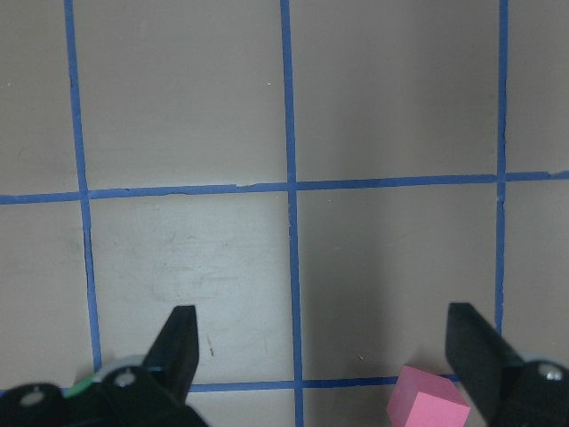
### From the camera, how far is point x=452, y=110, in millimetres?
464 millimetres

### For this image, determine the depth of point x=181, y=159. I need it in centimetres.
46.9 centimetres

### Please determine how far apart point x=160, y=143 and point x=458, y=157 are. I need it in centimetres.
33.6 centimetres

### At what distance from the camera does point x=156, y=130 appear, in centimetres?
46.6 centimetres

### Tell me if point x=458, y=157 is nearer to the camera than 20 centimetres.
no

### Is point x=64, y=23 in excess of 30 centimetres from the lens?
yes

